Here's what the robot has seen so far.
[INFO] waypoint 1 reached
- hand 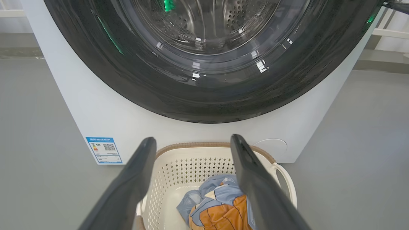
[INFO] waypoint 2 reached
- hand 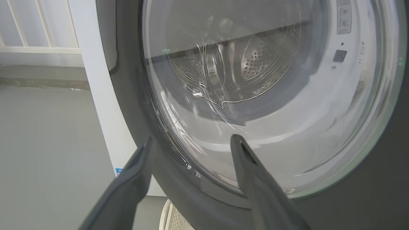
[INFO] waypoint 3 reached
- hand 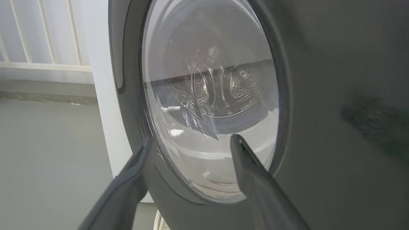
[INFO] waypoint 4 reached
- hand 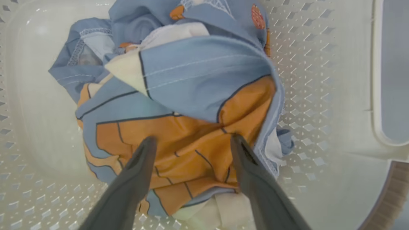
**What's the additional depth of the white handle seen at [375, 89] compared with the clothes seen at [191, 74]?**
2.3 cm

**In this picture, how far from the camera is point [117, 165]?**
12.1 cm

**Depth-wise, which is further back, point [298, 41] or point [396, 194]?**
point [298, 41]

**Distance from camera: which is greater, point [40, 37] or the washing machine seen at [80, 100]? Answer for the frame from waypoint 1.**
the washing machine seen at [80, 100]

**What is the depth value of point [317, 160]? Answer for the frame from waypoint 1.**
60.4 cm

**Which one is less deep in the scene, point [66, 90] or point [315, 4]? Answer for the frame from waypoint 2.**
point [315, 4]

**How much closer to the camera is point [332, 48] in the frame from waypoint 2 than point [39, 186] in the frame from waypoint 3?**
31.5 cm

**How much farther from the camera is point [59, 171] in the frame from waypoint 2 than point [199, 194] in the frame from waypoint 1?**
16.0 cm

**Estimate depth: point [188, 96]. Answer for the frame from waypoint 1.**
34.9 cm

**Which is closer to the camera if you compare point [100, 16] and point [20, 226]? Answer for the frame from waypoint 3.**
point [100, 16]

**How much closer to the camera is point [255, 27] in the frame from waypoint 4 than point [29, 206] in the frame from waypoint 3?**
43.7 cm

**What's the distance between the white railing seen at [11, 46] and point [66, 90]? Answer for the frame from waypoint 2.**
44.7 cm

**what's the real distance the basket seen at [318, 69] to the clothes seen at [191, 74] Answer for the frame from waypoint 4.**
10.5 cm

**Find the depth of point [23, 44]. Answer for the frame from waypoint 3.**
109.4 cm

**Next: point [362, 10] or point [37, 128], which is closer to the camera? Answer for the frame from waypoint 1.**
point [362, 10]

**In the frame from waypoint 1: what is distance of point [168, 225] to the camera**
43.0 cm

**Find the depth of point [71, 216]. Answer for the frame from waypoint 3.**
55.5 cm

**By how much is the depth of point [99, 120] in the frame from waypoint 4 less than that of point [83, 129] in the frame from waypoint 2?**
71.6 cm

